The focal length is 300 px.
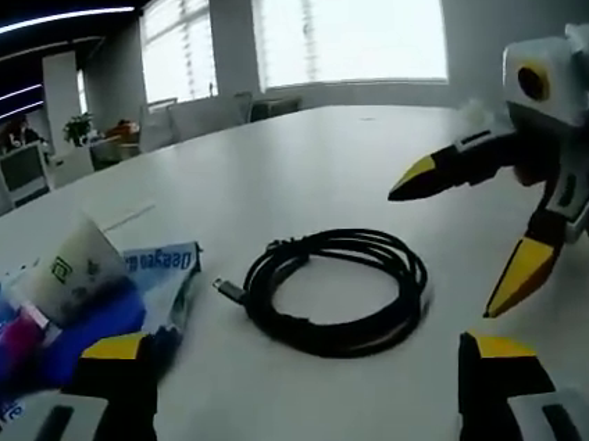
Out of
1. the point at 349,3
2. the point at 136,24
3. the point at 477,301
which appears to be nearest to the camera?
the point at 477,301

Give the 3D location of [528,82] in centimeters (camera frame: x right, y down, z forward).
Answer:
(15.1, -8.8, 13.0)

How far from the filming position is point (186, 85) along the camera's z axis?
3388 millimetres

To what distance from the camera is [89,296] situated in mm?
182

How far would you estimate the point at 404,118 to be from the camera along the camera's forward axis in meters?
0.984

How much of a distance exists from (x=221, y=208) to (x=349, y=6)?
2255 millimetres

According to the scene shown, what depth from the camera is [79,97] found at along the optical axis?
14.002 ft

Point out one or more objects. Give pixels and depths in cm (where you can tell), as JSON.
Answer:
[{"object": "white table", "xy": [320, 162], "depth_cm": 53.7}, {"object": "black cable coil", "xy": [341, 333]}, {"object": "paper cup", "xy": [75, 264], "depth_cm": 17.2}, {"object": "windows", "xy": [346, 2]}]

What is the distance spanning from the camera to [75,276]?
171 mm

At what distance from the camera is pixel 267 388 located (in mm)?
142

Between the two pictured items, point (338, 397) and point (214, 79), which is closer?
point (338, 397)

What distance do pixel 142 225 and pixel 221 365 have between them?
277mm

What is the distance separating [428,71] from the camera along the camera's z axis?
1727mm

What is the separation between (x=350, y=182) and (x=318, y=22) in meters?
2.283

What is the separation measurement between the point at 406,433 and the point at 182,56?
4.144 meters

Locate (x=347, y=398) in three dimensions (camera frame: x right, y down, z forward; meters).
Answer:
(0.026, 0.093, 0.130)

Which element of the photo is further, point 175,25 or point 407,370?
point 175,25

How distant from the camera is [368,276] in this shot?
221mm
